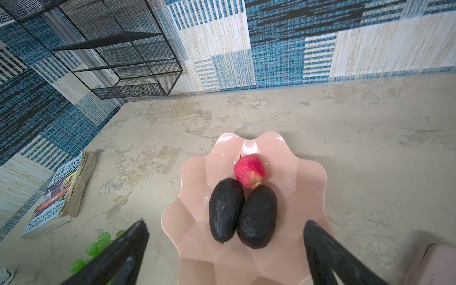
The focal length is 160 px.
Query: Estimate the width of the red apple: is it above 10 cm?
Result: No
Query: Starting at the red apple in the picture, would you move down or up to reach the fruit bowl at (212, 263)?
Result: Down
